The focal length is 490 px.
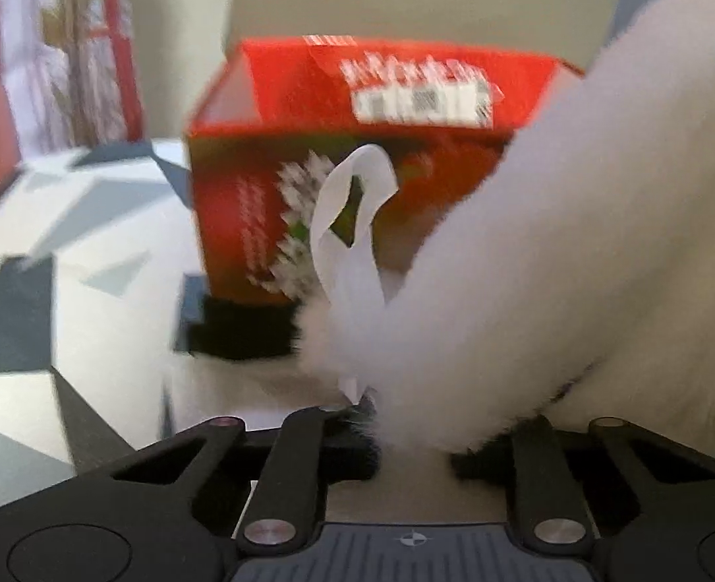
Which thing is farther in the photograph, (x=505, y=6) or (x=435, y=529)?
(x=505, y=6)

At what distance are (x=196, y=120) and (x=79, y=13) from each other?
0.561m

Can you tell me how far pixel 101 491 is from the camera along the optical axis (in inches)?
2.66

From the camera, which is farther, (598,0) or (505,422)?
(598,0)

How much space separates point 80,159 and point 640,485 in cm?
59.5

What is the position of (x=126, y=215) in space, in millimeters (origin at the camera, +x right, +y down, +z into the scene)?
(-206, -64, 398)

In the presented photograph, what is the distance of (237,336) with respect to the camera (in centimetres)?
25.8

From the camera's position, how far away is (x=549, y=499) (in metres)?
0.065

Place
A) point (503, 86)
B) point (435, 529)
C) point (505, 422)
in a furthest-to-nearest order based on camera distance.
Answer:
point (503, 86) > point (505, 422) > point (435, 529)

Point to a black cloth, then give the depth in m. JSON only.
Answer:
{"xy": [240, 333], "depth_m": 0.259}

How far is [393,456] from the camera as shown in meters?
0.098

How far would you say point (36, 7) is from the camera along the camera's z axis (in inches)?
17.64

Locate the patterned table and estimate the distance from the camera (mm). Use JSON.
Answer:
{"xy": [29, 287], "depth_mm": 318}

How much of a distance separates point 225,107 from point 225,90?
0.017 metres

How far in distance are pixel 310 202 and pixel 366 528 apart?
198 mm

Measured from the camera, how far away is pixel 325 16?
445 mm

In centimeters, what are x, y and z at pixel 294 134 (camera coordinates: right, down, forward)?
(-3.0, -7.2, 22.1)

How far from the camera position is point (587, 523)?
5.9 cm

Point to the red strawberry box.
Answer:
[358,142]

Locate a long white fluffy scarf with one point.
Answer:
(642, 221)

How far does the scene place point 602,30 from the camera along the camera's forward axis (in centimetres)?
49.1
